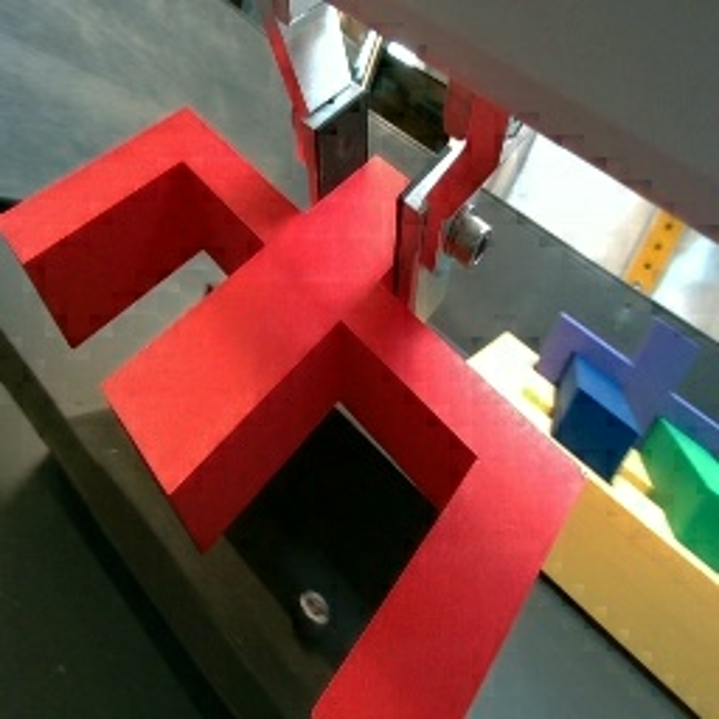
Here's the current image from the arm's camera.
> From where this photo was taken, how far away is the spot at (366, 287)?
By my estimate, the spot at (366, 287) is 11.9 cm from the camera.
> closer one? the spot at (346, 96) / the spot at (622, 546)
Looking at the spot at (346, 96) and the spot at (622, 546), the camera sits closer to the spot at (346, 96).
> Can you tell me which is farther away, the spot at (262, 445) or the spot at (462, 627)?
Checking the spot at (262, 445) against the spot at (462, 627), the farther from the camera turns out to be the spot at (262, 445).
> Checking: how far is the spot at (622, 546) from the spot at (338, 301)?
distance from the spot at (622, 546) to the spot at (338, 301) is roughly 20.6 cm
> Seen from the camera, which is farther off, the spot at (619, 515) or the spot at (338, 301)?
Of the spot at (619, 515) and the spot at (338, 301), the more remote from the camera is the spot at (619, 515).
> how far the spot at (462, 627) from the spot at (262, 445)
The estimated distance from the spot at (262, 445) to the spot at (462, 627) is 5.6 cm.
> The spot at (619, 515) from the spot at (346, 96), distance?
Taking depth into account, the spot at (619, 515) and the spot at (346, 96) are 21.3 cm apart.
